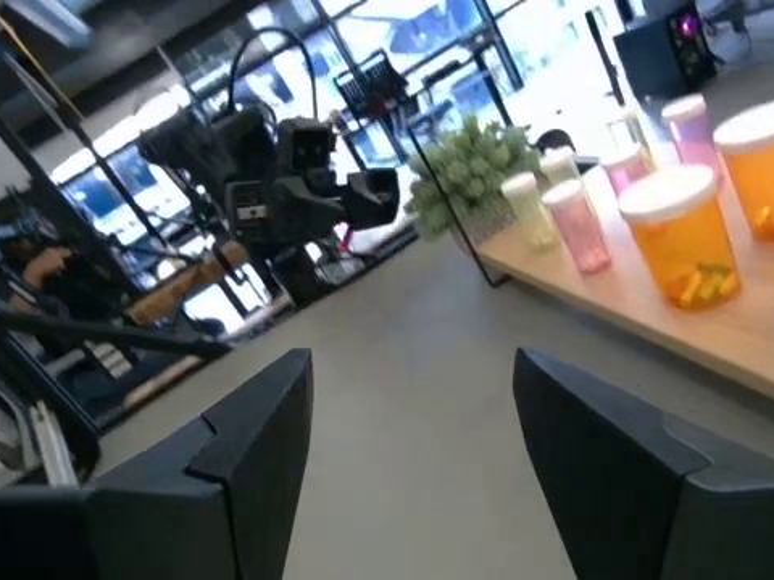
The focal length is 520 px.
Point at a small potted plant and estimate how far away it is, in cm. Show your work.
Location: (478, 155)
Endpoints: (467, 233), (478, 121)
Apparent span = sqrt((478 - 467)**2 + (233 - 121)**2) = 113 px
Actual span ~ 11.7 cm
Depth = focal length * actual span / apparent span = 520 * 11.7 / 113 = 53.8 cm
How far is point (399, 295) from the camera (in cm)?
61.2
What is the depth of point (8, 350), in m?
0.650
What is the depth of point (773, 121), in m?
0.253
